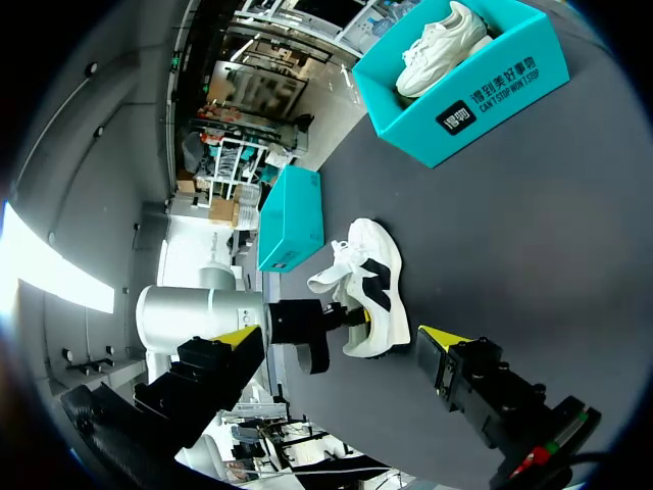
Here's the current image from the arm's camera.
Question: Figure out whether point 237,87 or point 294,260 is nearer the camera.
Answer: point 294,260

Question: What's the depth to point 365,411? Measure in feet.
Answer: approximately 1.4 ft

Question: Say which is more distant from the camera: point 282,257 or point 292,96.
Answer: point 292,96

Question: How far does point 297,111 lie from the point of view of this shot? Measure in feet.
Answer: approximately 13.4 ft

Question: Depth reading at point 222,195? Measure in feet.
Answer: approximately 14.2 ft

